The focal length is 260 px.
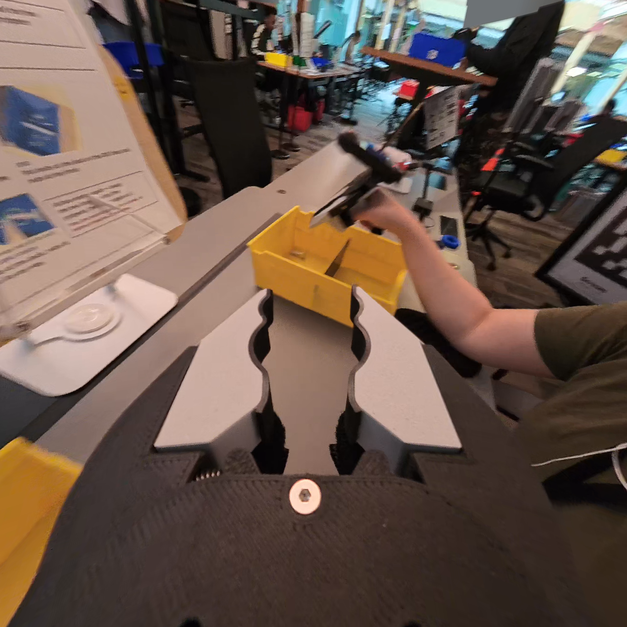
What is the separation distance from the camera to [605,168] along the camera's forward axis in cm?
318.6

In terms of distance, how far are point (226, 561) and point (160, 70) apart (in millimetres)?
2792

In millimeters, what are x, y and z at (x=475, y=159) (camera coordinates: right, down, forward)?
(1180, -1123, 1918)

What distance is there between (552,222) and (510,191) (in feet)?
7.174

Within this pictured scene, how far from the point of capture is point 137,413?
70 mm

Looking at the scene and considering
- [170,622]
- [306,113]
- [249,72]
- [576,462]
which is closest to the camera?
[170,622]

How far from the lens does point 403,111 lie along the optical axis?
458.4 cm

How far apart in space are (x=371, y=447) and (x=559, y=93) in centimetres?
705.7

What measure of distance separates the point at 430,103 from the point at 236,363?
248.2cm

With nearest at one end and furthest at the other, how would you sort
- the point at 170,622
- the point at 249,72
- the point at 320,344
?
the point at 170,622 < the point at 320,344 < the point at 249,72

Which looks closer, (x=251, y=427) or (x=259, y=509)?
(x=259, y=509)

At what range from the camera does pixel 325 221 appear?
0.522 metres

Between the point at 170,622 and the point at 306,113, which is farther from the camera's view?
the point at 306,113

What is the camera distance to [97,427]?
0.326m

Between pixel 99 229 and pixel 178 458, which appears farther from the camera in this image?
pixel 99 229

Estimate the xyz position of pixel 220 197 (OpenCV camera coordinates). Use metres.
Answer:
(-0.801, -0.998, 2.261)

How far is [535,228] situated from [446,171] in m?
2.409

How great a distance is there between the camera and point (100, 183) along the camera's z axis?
0.311m

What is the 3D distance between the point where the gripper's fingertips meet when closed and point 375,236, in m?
0.485

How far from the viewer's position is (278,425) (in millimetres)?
365

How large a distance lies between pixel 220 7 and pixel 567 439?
9.421 ft

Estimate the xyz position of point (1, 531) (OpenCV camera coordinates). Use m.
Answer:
(-0.273, 0.190, 0.230)

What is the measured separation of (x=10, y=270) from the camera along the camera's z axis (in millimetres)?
248

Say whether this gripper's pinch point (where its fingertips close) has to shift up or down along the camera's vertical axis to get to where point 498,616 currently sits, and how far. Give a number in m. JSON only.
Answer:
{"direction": "down", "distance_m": 0.057}

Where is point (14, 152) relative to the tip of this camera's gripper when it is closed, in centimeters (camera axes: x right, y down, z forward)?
(-27.7, -13.5, 9.1)

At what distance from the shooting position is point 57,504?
0.897 feet

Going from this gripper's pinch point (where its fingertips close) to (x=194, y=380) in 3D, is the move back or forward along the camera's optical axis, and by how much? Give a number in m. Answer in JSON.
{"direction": "back", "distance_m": 0.073}
